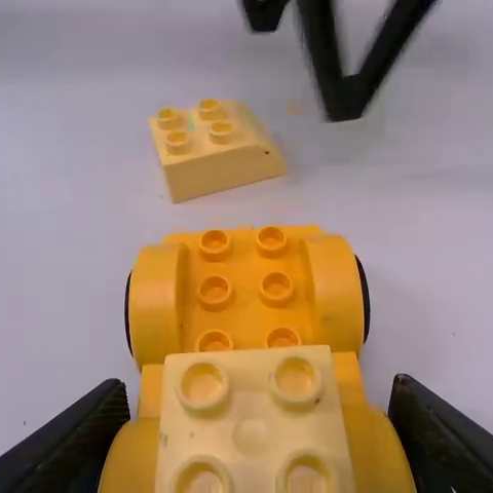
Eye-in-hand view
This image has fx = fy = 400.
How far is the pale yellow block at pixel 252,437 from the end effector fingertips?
2.8cm
